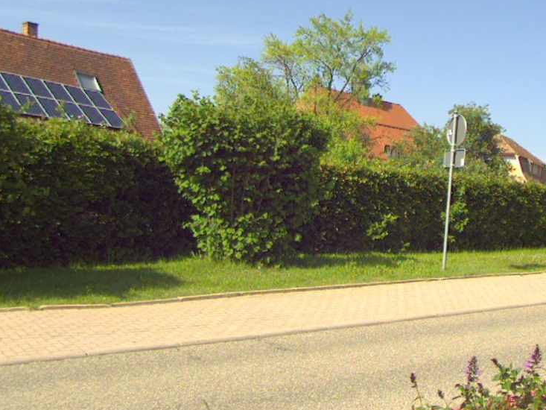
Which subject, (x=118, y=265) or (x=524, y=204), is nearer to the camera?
(x=118, y=265)

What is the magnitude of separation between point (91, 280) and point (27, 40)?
27032mm

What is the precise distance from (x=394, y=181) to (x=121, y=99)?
21480 millimetres

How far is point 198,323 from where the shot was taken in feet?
29.1

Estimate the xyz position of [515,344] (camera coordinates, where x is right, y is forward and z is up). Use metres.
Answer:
(2.60, 7.77, -1.43)

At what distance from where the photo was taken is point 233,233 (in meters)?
12.8

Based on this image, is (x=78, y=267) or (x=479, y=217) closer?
(x=78, y=267)

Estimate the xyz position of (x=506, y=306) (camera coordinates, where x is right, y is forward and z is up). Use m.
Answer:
(3.43, 10.65, -1.43)

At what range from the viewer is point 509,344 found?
7.89m

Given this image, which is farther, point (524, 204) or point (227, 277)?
point (524, 204)

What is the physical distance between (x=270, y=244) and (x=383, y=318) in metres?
4.23

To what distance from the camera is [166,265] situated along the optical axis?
12401mm

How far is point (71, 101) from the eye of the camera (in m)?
33.2

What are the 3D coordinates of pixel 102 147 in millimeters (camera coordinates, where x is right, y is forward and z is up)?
(-3004, 13110, 972)

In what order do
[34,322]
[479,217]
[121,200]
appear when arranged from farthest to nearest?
[479,217] > [121,200] > [34,322]

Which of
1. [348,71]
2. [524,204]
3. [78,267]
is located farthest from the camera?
[348,71]

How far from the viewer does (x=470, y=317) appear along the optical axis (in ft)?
31.6

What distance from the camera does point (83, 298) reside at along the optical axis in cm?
967

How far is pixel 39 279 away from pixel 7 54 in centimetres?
2583

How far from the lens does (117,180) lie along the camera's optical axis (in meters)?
13.4

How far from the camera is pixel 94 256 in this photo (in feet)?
44.0

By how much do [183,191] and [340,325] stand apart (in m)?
5.08

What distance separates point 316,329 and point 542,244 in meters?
15.3
